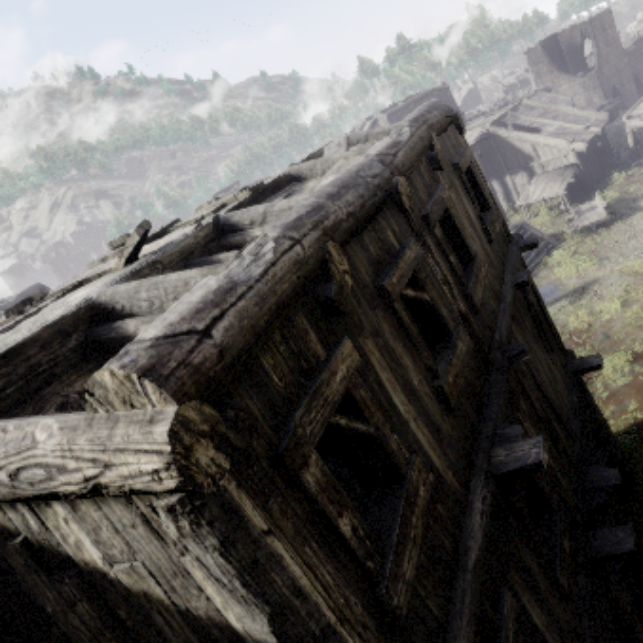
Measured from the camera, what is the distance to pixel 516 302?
952 centimetres

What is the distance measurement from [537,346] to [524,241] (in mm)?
2291

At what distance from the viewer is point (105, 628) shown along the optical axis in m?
3.71

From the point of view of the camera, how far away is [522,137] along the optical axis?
35.4 meters

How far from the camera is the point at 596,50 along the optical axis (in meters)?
48.6

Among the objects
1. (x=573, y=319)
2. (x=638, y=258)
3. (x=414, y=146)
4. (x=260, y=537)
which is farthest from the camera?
(x=638, y=258)

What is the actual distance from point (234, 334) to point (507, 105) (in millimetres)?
44102

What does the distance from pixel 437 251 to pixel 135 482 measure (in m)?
5.01

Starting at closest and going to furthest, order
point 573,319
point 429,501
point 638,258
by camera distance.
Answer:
point 429,501, point 573,319, point 638,258

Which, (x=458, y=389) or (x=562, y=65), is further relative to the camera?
(x=562, y=65)

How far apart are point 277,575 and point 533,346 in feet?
24.0

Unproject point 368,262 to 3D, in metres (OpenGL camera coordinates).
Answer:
(0.46, 0.54, -5.59)

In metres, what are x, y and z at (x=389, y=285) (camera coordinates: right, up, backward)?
(0.64, 0.33, -5.51)

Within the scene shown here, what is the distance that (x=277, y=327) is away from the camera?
4.02 m

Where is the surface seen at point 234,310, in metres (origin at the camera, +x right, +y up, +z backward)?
(-0.48, 0.07, -3.62)

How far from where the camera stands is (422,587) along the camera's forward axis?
426 centimetres

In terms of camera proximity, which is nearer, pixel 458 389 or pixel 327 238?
pixel 327 238

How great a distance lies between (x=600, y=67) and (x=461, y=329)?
52.3 meters

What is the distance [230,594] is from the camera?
10.5 feet

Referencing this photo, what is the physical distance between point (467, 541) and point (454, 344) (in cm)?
213

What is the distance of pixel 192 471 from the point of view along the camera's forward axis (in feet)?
9.79

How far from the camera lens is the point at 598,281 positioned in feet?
76.2

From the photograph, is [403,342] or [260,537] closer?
[260,537]
